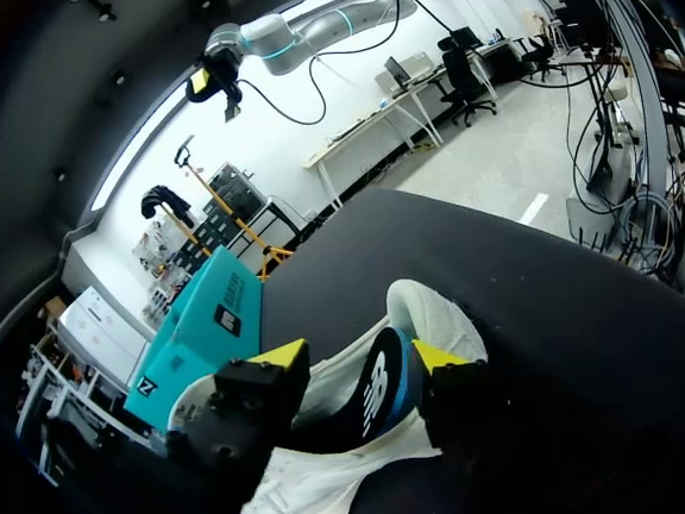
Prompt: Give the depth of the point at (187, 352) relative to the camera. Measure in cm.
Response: The camera is 27.4 cm from the point at (187, 352).

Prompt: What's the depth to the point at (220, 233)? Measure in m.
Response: I'd say 2.560 m.

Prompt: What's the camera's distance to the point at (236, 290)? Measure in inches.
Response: Looks like 20.2 in.

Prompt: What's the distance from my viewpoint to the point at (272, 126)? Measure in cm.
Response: Somewhere near 263.0 cm.

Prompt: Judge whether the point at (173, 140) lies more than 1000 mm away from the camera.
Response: Yes

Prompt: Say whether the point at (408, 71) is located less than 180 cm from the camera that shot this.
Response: No

